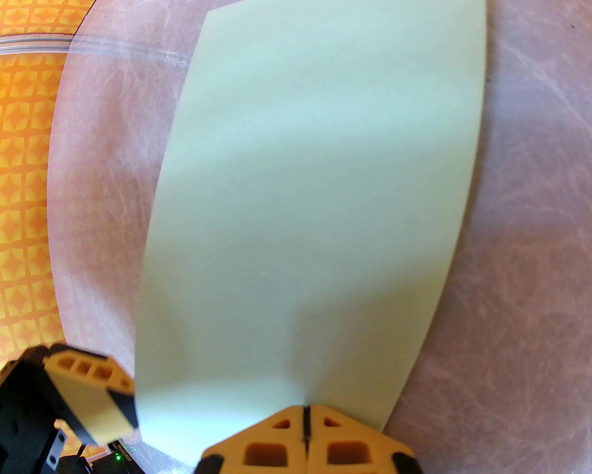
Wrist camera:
> Seen from the camera, which is farther off, the surface at x=236, y=190 or the surface at x=223, y=449?
the surface at x=236, y=190
> Seen from the camera, which is farther off, the surface at x=283, y=327 or the surface at x=166, y=324?
the surface at x=166, y=324
> Seen from the camera, which is farther off, the surface at x=283, y=123 or the surface at x=78, y=334?
the surface at x=78, y=334
> How much is the distance from the surface at x=166, y=324 to the surface at x=283, y=327, in cm?
around 5.8 centimeters
